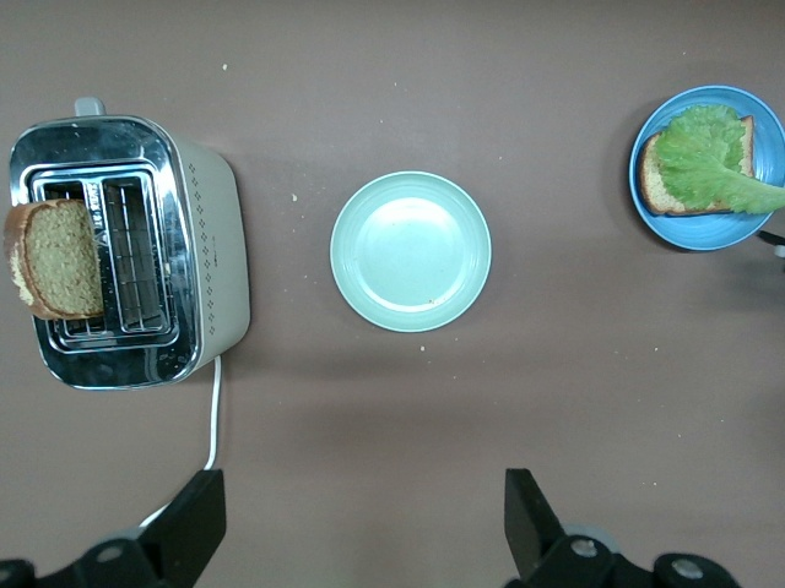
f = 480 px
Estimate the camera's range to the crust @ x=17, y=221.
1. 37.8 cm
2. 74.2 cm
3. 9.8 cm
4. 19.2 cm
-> 1
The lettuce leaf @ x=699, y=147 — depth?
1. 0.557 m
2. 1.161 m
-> 1
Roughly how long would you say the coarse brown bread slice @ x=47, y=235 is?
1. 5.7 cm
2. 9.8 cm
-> 2
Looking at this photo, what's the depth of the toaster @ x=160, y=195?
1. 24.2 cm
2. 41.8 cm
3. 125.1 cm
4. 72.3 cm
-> 2
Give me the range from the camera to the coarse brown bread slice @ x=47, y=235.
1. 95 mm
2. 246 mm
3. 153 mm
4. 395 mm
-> 4
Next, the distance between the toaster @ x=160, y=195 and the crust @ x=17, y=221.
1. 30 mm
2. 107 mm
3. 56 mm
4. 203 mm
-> 2
